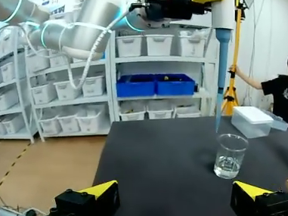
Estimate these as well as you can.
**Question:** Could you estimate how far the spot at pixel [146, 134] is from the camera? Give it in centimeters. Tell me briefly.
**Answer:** The spot at pixel [146, 134] sits 49.6 centimeters from the camera.

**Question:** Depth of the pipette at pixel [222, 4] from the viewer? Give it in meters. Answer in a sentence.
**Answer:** The pipette at pixel [222, 4] appears at a camera distance of 0.145 meters.

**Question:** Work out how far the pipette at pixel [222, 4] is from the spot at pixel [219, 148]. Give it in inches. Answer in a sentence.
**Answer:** The straight-line distance between the pipette at pixel [222, 4] and the spot at pixel [219, 148] is 10.2 inches.

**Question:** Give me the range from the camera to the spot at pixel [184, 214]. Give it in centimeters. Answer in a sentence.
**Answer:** In this image, the depth of the spot at pixel [184, 214] is roughly 21.8 centimeters.

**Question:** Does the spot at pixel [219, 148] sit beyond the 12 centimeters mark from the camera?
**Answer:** yes

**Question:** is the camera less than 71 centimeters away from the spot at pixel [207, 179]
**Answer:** yes

